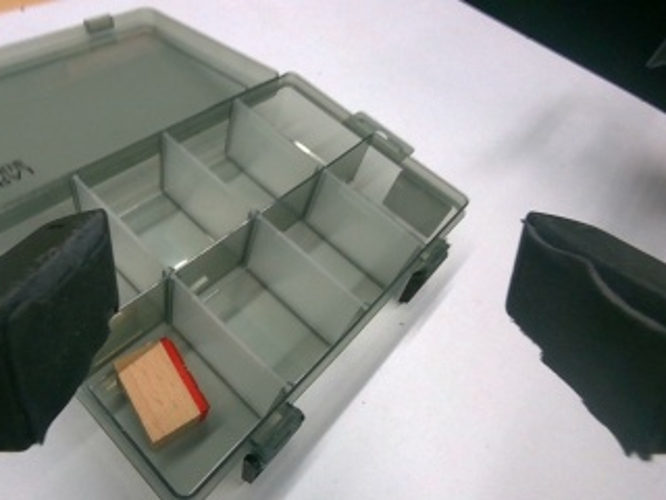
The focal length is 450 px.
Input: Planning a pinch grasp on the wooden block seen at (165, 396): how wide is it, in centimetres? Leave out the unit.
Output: 2.2
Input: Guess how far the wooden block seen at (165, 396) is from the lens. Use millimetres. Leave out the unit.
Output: 171
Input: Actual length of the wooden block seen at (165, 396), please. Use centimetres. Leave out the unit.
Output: 3.5
